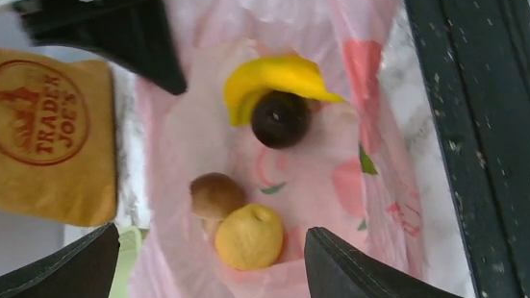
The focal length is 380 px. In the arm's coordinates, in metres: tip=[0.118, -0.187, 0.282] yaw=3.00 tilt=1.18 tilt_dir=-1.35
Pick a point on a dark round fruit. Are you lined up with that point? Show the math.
Dark round fruit: at (280, 118)
Where the gripper would land, going straight down: (413, 247)
Gap right in the picture ~ -0.109 m
Gap up in the picture ~ 0.138 m
Picture right, in the arm's axes = (cos(yaw), sin(yaw)) = (cos(3.00), sin(3.00)) = (-0.990, 0.141)
Picture up, in the arm's axes = (-sin(yaw), cos(yaw)) = (-0.141, -0.990)
Move = gap right * picture right + gap up * picture up = -0.109 * (-0.990, 0.141) + 0.138 * (-0.141, -0.990) = (0.088, -0.152) m
Target = tip + move = (0.118, -0.187) + (0.088, -0.152) = (0.206, -0.339) m
Length of the move = sqrt(0.088**2 + (-0.152)**2) = 0.176 m
Lined up (within 0.02 m)? 0.176 >= 0.02, so no
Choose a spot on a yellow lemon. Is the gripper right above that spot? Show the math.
Yellow lemon: at (248, 235)
Where the gripper would land, going straight down: (413, 247)
Gap right in the picture ~ -0.148 m
Gap up in the picture ~ 0.014 m
Picture right, in the arm's axes = (cos(yaw), sin(yaw)) = (cos(3.00), sin(3.00)) = (-0.990, 0.141)
Picture up, in the arm's axes = (-sin(yaw), cos(yaw)) = (-0.141, -0.990)
Move = gap right * picture right + gap up * picture up = -0.148 * (-0.990, 0.141) + 0.014 * (-0.141, -0.990) = (0.145, -0.035) m
Target = tip + move = (0.118, -0.187) + (0.145, -0.035) = (0.263, -0.222) m
Length of the move = sqrt(0.145**2 + (-0.035)**2) = 0.149 m
Lined up (within 0.02 m)? 0.149 >= 0.02, so no
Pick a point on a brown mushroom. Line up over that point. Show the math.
Brown mushroom: at (215, 196)
Where the gripper would land, going straight down: (413, 247)
Gap right in the picture ~ -0.197 m
Gap up in the picture ~ 0.062 m
Picture right, in the arm's axes = (cos(yaw), sin(yaw)) = (cos(3.00), sin(3.00)) = (-0.990, 0.141)
Picture up, in the arm's axes = (-sin(yaw), cos(yaw)) = (-0.141, -0.990)
Move = gap right * picture right + gap up * picture up = -0.197 * (-0.990, 0.141) + 0.062 * (-0.141, -0.990) = (0.186, -0.089) m
Target = tip + move = (0.118, -0.187) + (0.186, -0.089) = (0.304, -0.276) m
Length of the move = sqrt(0.186**2 + (-0.089)**2) = 0.206 m
Lined up to begin with (within 0.02 m)? 0.206 >= 0.02, so no
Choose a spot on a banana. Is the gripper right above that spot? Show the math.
Banana: at (275, 81)
Where the gripper would land, going straight down: (413, 247)
Gap right in the picture ~ -0.104 m
Gap up in the picture ~ 0.175 m
Picture right, in the arm's axes = (cos(yaw), sin(yaw)) = (cos(3.00), sin(3.00)) = (-0.990, 0.141)
Picture up, in the arm's axes = (-sin(yaw), cos(yaw)) = (-0.141, -0.990)
Move = gap right * picture right + gap up * picture up = -0.104 * (-0.990, 0.141) + 0.175 * (-0.141, -0.990) = (0.078, -0.188) m
Target = tip + move = (0.118, -0.187) + (0.078, -0.188) = (0.196, -0.375) m
Length of the move = sqrt(0.078**2 + (-0.188)**2) = 0.204 m
Lined up (within 0.02 m)? 0.204 >= 0.02, so no
